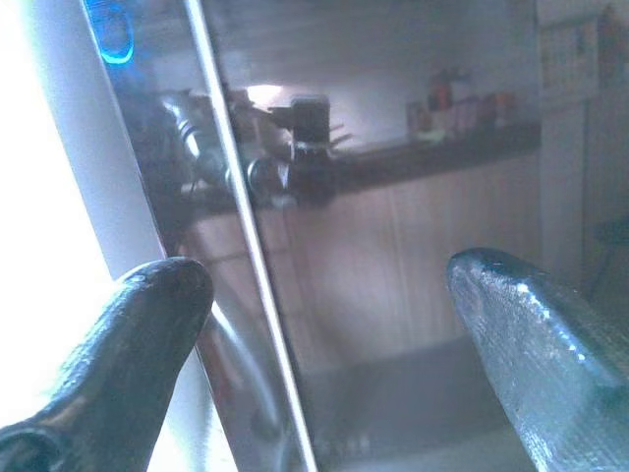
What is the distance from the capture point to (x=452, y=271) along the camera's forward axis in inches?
3.79

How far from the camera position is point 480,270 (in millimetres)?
83

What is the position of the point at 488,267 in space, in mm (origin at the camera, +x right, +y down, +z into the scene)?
(36, 7, 82)

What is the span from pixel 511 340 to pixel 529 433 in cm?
1.6

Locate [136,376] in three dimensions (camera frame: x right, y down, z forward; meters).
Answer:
(-0.029, 0.023, 0.064)

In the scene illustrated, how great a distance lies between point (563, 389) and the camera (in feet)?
0.21

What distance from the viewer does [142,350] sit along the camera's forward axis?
67mm

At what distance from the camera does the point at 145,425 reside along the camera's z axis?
0.07 m

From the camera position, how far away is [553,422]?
6.6 centimetres

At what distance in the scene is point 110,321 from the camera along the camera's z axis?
66 mm

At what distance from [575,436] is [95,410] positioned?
7.4cm

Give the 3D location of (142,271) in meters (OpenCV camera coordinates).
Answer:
(-0.035, 0.008, 0.081)

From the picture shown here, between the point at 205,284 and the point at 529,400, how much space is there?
0.238 ft

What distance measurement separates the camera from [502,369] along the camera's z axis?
0.08 metres

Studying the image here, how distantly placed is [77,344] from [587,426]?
0.262 ft

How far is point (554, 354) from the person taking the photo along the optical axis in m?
0.06
